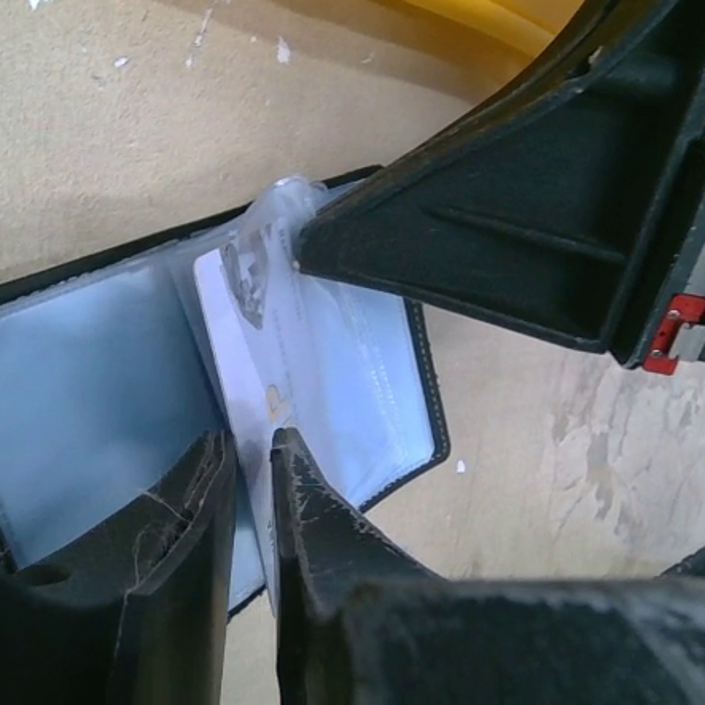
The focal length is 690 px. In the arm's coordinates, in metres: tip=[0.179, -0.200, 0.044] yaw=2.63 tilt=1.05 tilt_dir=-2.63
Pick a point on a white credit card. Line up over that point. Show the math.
White credit card: at (261, 342)
Going straight down, the gripper lands at: (164, 428)
Gap right in the picture ≈ 0.013 m
Gap up in the picture ≈ 0.022 m
Picture right, in the arm's axes = (cos(yaw), sin(yaw)) = (cos(2.63), sin(2.63)) = (-0.872, 0.490)
Picture up, in the arm's axes = (-sin(yaw), cos(yaw)) = (-0.490, -0.872)
Move = gap right · picture right + gap up · picture up = 0.013 · (-0.872, 0.490) + 0.022 · (-0.490, -0.872) = (-0.022, -0.013) m
Target = tip + move = (0.179, -0.200) + (-0.022, -0.013) = (0.157, -0.213) m
Length of the move = √((-0.022)² + (-0.013)²) = 0.026 m
Already lined up (within 0.02 m)? 0.026 ≥ 0.02, so no
